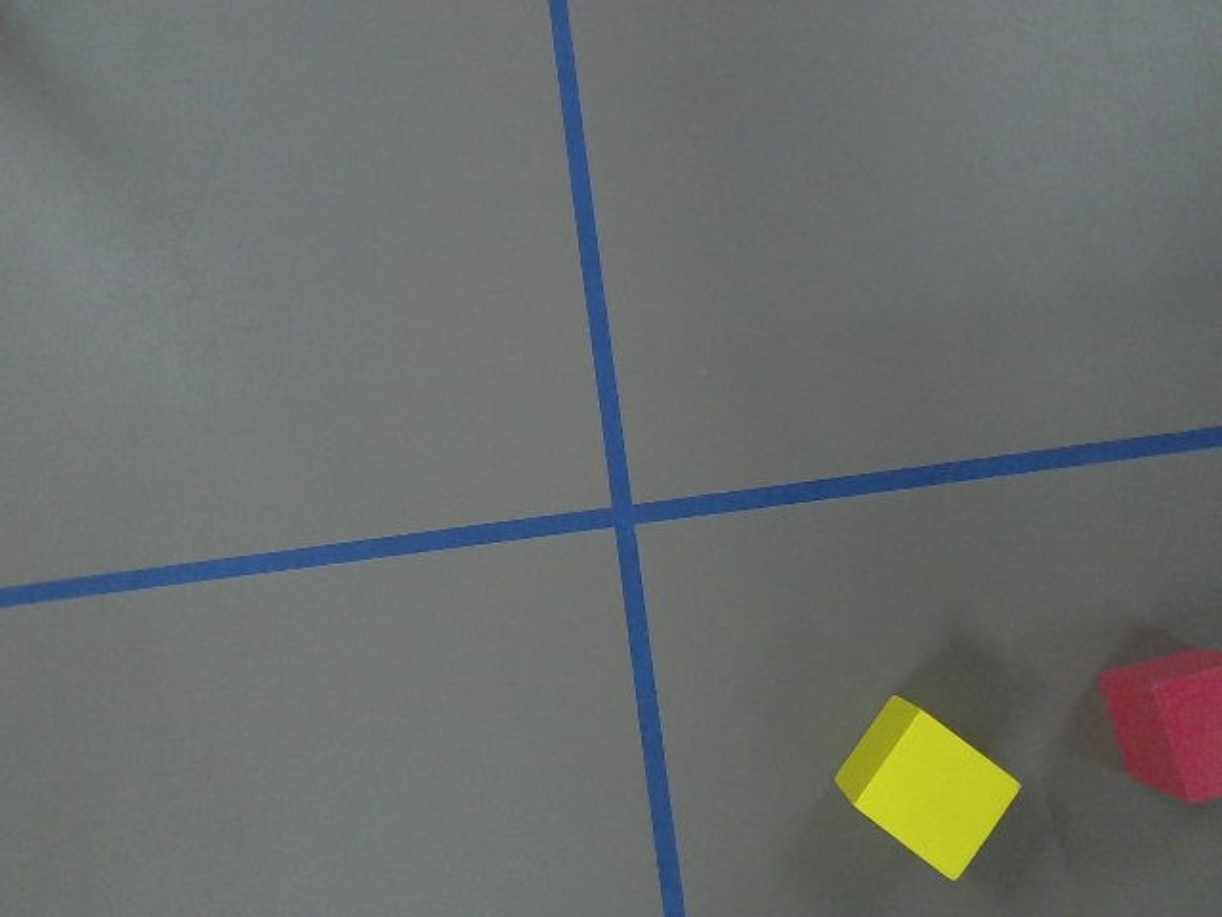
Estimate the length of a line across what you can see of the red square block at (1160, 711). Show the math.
Real span ≈ 5.7 cm
Edges: (1160, 658), (1160, 789)
Apparent span = 789 - 658 = 131 px
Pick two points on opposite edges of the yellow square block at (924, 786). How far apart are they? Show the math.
Real span ≈ 4.8 cm
Edges: (890, 832), (960, 739)
Apparent span = √((960 - 890)² + (832 - 739)²) = 116 px
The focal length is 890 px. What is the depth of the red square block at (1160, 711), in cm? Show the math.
Distance = focal length · real span / apparent span = 890 · 5.7 / 131 = 38.7 cm
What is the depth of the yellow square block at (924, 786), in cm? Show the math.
Distance = focal length · real span / apparent span = 890 · 4.8 / 116 = 36.8 cm
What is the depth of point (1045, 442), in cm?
43.2
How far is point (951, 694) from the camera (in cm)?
42.0
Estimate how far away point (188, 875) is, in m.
0.43
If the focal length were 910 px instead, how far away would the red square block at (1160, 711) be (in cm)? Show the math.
Distance = focal length · real span / apparent span = 910 · 5.7 / 131 = 39.6 cm
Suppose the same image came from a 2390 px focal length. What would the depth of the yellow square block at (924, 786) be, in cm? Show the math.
Distance = focal length · real span / apparent span = 2390 · 4.8 / 116 = 98.9 cm
